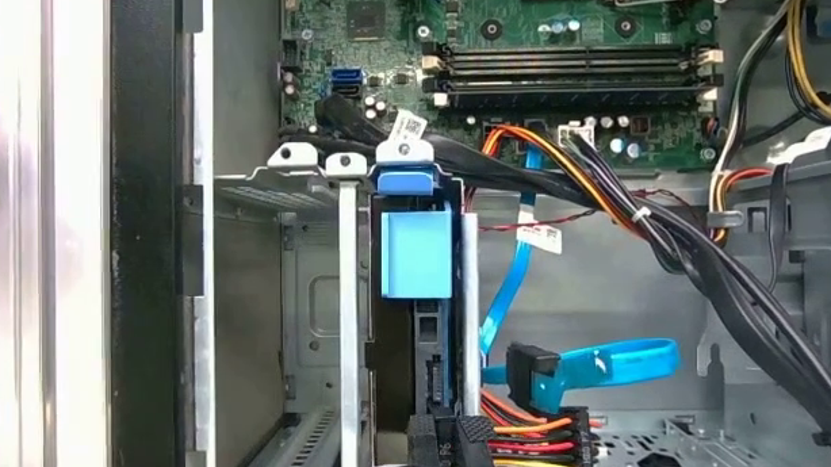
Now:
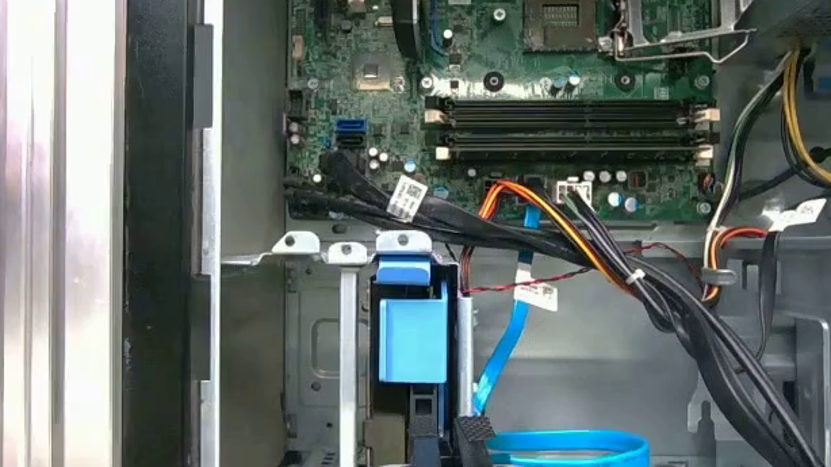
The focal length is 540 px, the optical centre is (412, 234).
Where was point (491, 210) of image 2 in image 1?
[492, 152]
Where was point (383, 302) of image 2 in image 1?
[385, 215]
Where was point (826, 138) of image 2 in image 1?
[830, 83]
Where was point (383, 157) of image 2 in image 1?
[380, 106]
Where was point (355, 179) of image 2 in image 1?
[351, 118]
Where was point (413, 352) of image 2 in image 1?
[416, 266]
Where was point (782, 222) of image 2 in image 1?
[791, 154]
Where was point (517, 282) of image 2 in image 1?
[520, 223]
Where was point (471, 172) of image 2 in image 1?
[470, 120]
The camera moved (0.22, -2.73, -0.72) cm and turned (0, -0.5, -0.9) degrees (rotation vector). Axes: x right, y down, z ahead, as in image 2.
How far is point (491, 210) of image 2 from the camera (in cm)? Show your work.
Match in image 1: (492, 152)
Lens distortion: small
Without the rotation = (492, 152) rotated by (0, 0.5, 0.9) degrees = (498, 153)
Disparity in y = 153 - 210 = -57 px
Pixels from centre = 153 - 234 = -81 px
Depth = (focal length * move down - pixels from centre * move ahead) / disparity = (540 * (-2.73) - (-81) * (-0.72)) / (-57) = (-1474.2 - 58.32) / (-57) = -1532.52 / (-57) = 26.9 cm
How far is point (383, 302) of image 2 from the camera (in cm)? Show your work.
Match in image 1: (385, 215)
Lens distortion: small
Without the rotation = (385, 215) rotated by (0, 0.5, 0.9) degrees = (390, 215)
Disparity in y = 215 - 302 = -87 px
Pixels from centre = 215 - 234 = -19 px
Depth = (focal length * move down - pixels from centre * move ahead) / disparity = (540 * (-2.73) - (-19) * (-0.72)) / (-87) = (-1474.2 - 13.68) / (-87) = -1487.88 / (-87) = 17.1 cm
